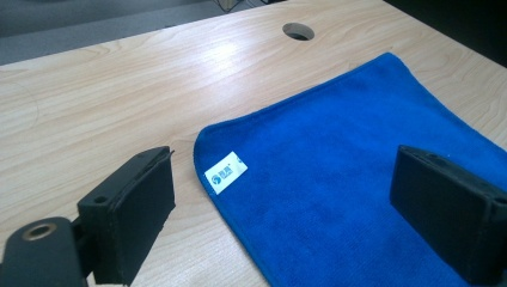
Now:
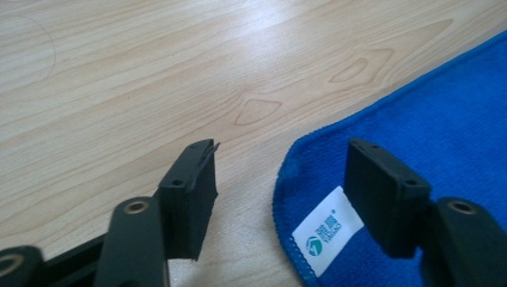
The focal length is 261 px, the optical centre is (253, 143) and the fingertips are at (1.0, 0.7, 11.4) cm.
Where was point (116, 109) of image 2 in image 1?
[82, 148]
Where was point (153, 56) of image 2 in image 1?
[111, 111]
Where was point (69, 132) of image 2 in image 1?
[49, 164]
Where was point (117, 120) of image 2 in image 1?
[83, 155]
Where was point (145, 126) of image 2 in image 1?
[102, 159]
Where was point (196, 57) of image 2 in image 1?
[142, 112]
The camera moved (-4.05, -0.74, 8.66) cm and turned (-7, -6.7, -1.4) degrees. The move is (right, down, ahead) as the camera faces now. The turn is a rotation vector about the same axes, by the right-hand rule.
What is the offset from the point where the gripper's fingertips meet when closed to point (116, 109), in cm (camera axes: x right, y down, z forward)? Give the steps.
Match in image 1: (82, 148)
Lens distortion: small
With the camera's turn undone = (82, 148) rotated by (7, 6.7, 1.4) degrees = (122, 113)
Parallax in x = 122 - 116 = 6 px, too small to triangulate
Estimated depth ≈ 14.7 cm
Right of the camera = (x - centre x) × depth / focal length = (116 - 253) × 14.7 / 261 = -7.7 cm
Down from the camera = (y - centre y) × depth / focal length = (109 - 143) × 14.7 / 261 = -1.9 cm
Offset = (right, down, depth) - fingertips = (-7.7, -1.9, 14.7) - (1.0, 0.7, 11.4) = (-8.7, -2.6, 3.3) cm
Between the fingers? no
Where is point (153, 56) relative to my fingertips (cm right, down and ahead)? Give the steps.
Match in image 1: (111, 111)
Lens distortion: small
With the camera's turn undone = (111, 111) rotated by (7, 6.7, 1.4) degrees = (147, 78)
Parallax in y = 78 - 56 = 22 px
Pixels from centre = 78 - 143 = -65 px
Depth = (focal length × move down - pixels from centre × move ahead) / parallax = (261 × (-0.74) - (-65) × 8.66) / 22 = (-193.14 - (-562.9)) / 22 = 369.76 / 22 = 16.8 cm
Right of the camera = (x - centre x) × depth / focal length = (153 - 253) × 16.8 / 261 = -6.4 cm
Down from the camera = (y - centre y) × depth / focal length = (56 - 143) × 16.8 / 261 = -5.6 cm
Offset = (right, down, depth) - fingertips = (-6.4, -5.6, 16.8) - (1.0, 0.7, 11.4) = (-7.4, -6.3, 5.4) cm
Between the fingers? no
